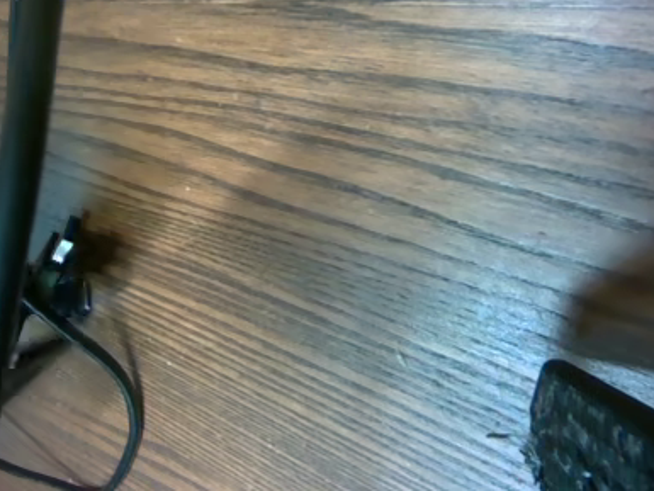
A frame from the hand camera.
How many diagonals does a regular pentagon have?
Five
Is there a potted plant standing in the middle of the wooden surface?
No, the middle of the wooden surface is empty.
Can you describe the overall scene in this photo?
The photo looks onto a brown wooden surface with dark, wavy grain lines and a bluish sheen from the light. On the left are a dark upright bar, a small black object with a shiny spot, and a looping black cable. A dark, rough-textured piece pokes in at the bottom right, with a blurry brown shape above it.
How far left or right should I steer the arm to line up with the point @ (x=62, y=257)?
left: 6.8 cm
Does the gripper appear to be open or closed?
It can't be told for certain
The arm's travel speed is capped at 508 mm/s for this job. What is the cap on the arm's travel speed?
508 mm/s
